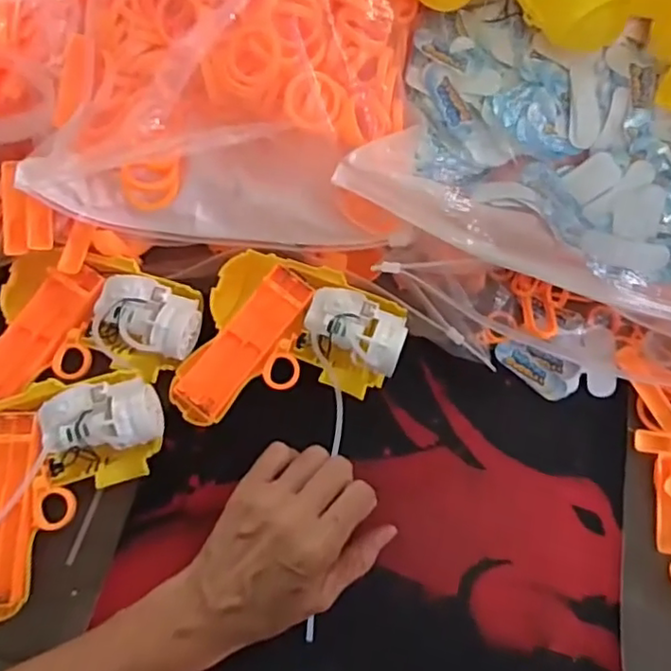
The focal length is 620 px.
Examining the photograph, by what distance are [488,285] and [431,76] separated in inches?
5.98

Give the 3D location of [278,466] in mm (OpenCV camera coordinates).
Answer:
(-34, 78, 398)

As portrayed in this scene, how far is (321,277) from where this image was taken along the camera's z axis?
0.425m

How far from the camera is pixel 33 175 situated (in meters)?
0.378

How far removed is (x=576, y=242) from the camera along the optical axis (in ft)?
1.312

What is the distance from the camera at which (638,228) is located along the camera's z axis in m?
0.388

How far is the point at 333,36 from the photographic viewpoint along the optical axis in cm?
36.0

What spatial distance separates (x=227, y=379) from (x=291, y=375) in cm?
4.4

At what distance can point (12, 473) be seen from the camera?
40.5cm

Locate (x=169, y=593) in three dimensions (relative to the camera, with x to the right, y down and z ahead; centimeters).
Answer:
(-9.4, 14.7, 38.3)

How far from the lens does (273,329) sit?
0.427 meters

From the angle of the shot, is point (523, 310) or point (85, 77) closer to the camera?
point (85, 77)

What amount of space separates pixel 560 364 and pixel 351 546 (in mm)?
187

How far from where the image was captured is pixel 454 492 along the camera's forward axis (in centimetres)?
42.2

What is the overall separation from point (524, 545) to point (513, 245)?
0.644 ft

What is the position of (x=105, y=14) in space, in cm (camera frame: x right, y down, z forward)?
(-14.6, -20.6, 38.2)

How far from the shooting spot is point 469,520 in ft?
1.373

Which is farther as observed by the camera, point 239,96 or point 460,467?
point 460,467

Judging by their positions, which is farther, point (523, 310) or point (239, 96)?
point (523, 310)

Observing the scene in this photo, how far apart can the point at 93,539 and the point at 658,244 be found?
0.412 metres

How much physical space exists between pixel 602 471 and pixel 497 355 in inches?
4.09
